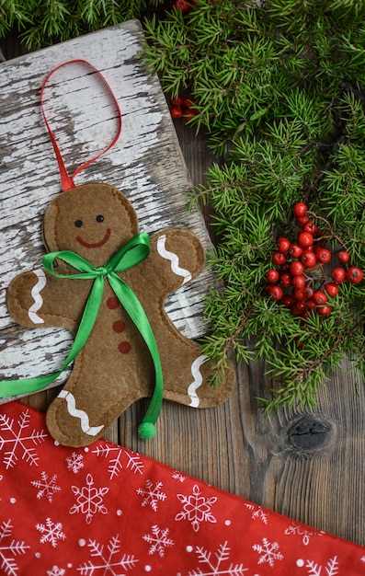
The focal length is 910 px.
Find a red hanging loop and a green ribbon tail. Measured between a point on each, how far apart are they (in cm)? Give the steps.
Red hanging loop: pixel (59, 156), depth ≈ 48.2 cm
Green ribbon tail: pixel (151, 344), depth ≈ 47.4 cm
Gap in the image plane ≈ 11.1 cm
Depth gap = 48.2 − 47.4 = 0.8 cm
Distance = √(gap in the image plane² + depth gap²) = √(11.1² + 0.8²) = 11.1 cm
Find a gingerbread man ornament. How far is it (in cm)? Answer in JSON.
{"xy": [114, 328], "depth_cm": 48.2}
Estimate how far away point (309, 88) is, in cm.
48.1
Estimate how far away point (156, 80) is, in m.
0.484
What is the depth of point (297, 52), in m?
0.460
